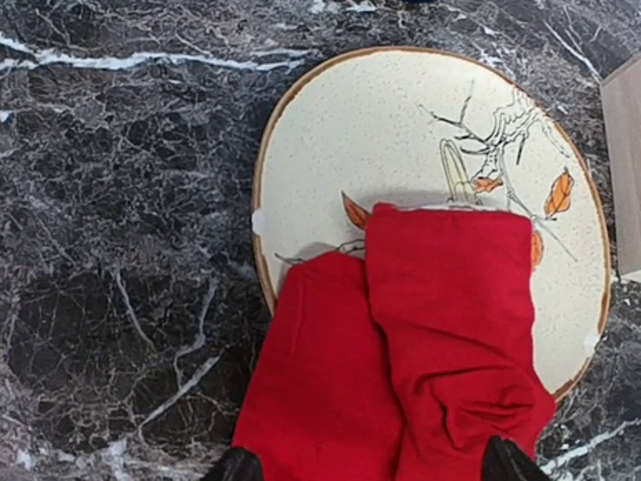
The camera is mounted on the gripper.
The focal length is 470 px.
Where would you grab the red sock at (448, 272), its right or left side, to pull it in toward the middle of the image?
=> Left.
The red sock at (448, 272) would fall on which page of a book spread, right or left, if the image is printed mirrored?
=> Left.
